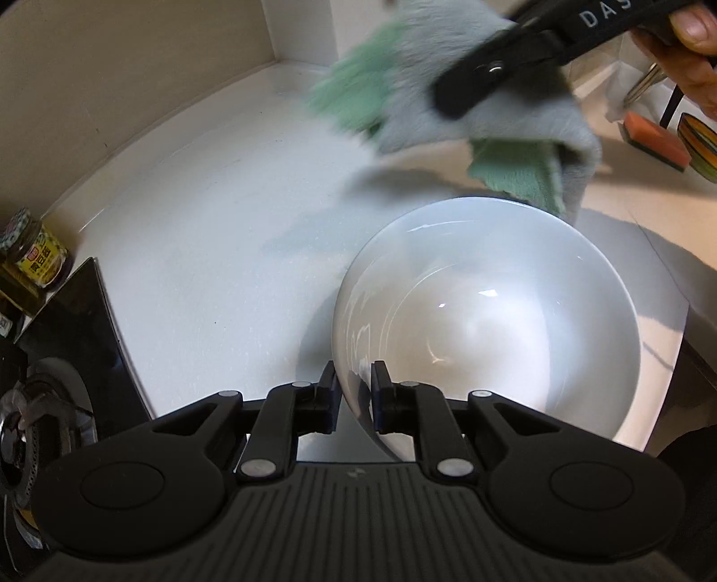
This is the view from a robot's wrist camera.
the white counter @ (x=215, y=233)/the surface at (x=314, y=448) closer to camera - The surface at (x=314, y=448)
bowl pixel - (x=489, y=323)
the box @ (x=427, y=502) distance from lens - Not in view
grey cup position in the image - Not in frame
